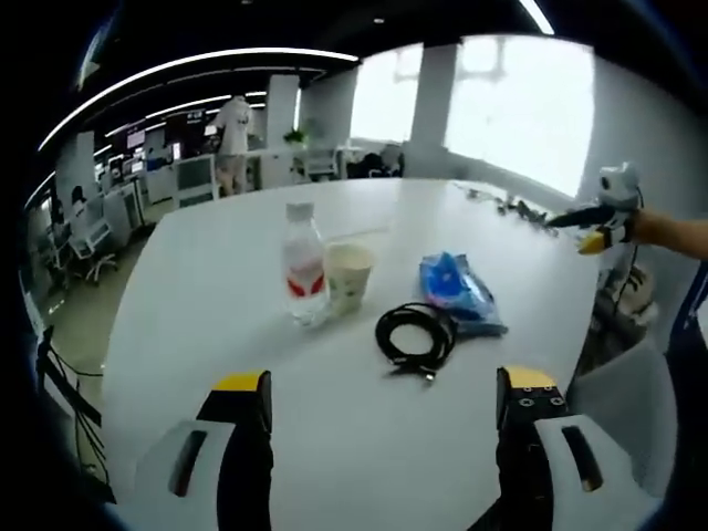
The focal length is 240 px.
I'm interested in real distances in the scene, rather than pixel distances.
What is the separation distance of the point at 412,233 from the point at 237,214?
1.869 ft

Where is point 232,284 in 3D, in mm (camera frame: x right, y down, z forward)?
(-266, 23, 378)

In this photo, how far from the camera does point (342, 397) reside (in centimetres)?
24.0

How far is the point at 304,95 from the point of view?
4489 millimetres

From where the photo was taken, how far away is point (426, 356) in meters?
0.28

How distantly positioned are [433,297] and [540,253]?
553 millimetres

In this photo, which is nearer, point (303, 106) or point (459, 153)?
point (459, 153)

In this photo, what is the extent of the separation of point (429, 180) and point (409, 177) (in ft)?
0.53

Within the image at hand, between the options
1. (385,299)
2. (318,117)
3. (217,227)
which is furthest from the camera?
(318,117)

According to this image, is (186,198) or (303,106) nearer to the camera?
(186,198)

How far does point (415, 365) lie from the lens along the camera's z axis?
0.897ft

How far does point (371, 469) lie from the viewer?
17.0cm

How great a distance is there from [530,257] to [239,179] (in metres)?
2.73

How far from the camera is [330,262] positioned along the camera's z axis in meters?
0.33

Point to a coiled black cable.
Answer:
[415,335]

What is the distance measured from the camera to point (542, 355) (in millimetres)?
302

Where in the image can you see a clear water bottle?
(302, 266)

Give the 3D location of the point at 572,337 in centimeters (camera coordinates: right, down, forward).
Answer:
(39.3, 13.1, 33.5)

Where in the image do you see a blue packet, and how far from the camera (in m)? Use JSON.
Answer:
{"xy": [459, 293], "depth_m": 0.354}

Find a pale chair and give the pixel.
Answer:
(625, 387)

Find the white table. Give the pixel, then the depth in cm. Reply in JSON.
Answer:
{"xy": [221, 288], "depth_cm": 36.6}

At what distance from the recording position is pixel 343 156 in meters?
2.93

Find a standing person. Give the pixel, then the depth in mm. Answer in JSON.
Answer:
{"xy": [232, 138], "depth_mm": 1774}
